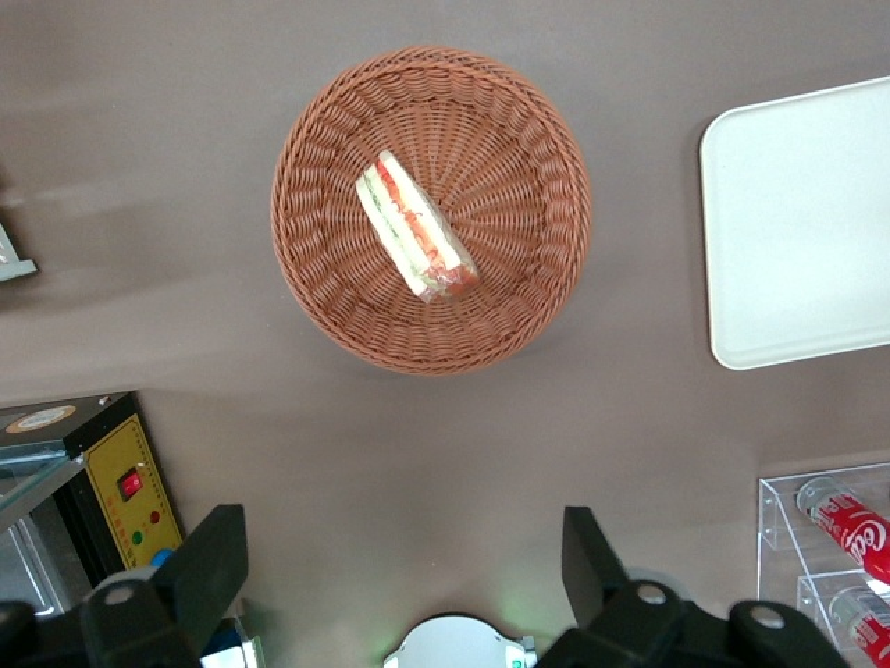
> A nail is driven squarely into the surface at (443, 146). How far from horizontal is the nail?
Roughly 84°
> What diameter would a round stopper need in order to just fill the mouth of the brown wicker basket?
Roughly 273 millimetres
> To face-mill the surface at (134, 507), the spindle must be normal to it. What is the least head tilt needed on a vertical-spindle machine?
Roughly 89°
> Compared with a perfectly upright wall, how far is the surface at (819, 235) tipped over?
Roughly 90°
